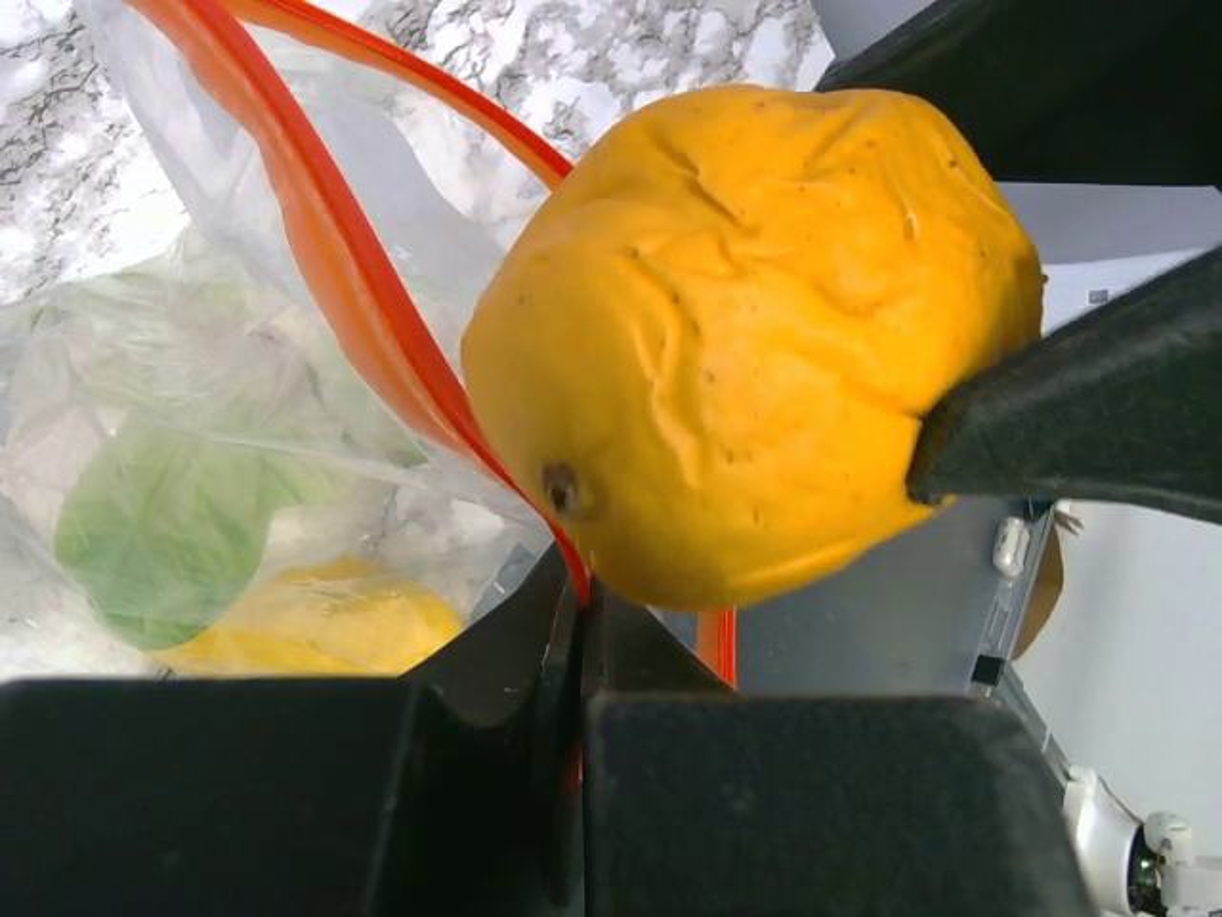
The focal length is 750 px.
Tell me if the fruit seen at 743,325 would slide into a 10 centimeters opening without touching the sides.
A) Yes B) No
A)
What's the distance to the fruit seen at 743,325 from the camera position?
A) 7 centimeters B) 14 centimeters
A)
